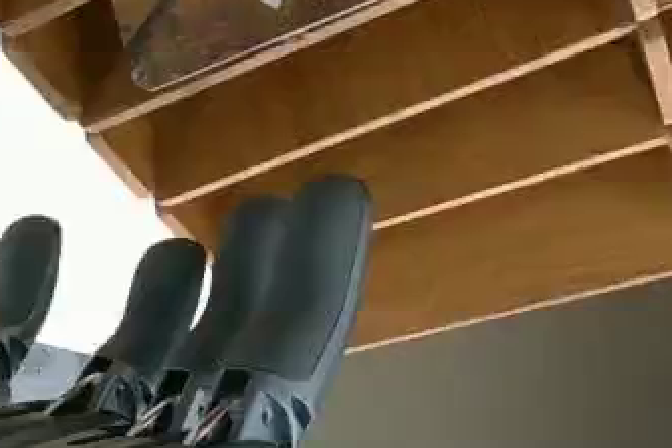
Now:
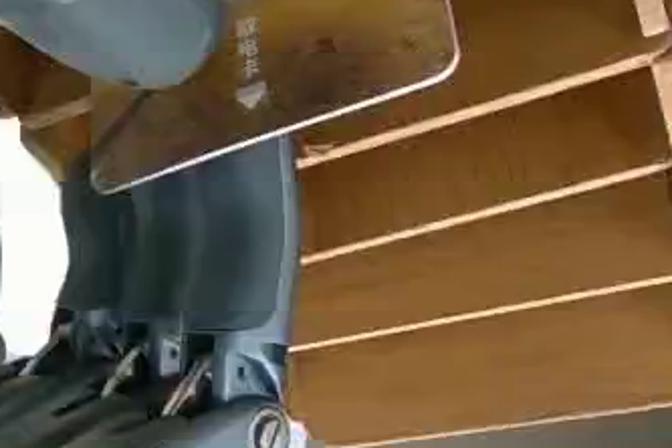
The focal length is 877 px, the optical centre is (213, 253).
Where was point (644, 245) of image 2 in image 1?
[614, 118]
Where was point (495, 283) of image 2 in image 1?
[475, 168]
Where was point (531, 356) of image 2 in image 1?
[513, 245]
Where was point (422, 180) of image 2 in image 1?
[399, 67]
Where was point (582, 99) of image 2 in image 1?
out of view
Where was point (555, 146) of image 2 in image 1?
[524, 21]
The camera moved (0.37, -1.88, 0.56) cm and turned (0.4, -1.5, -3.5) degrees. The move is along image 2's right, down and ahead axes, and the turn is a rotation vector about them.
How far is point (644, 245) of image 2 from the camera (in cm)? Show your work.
Match in image 1: (614, 118)
Lens distortion: small
With the camera's turn undone = (614, 118) rotated by (-0.4, 1.5, 3.5) degrees = (649, 148)
Disparity in y = 148 - 245 = -97 px
Pixels from centre = 148 - 253 = -105 px
Depth = (focal length × move down - pixels from centre × move ahead) / disparity = (877 × (-1.88) - (-105) × 0.56) / (-97) = (-1648.76 - (-58.8)) / (-97) = -1589.96 / (-97) = 16.4 cm
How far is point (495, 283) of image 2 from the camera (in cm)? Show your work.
Match in image 1: (475, 168)
Lens distortion: small
With the camera's turn undone = (475, 168) rotated by (-0.4, 1.5, 3.5) degrees = (505, 190)
Disparity in y = 190 - 283 = -93 px
Pixels from centre = 190 - 253 = -63 px
Depth = (focal length × move down - pixels from centre × move ahead) / disparity = (877 × (-1.88) - (-63) × 0.56) / (-93) = (-1648.76 - (-35.28)) / (-93) = -1613.48 / (-93) = 17.3 cm
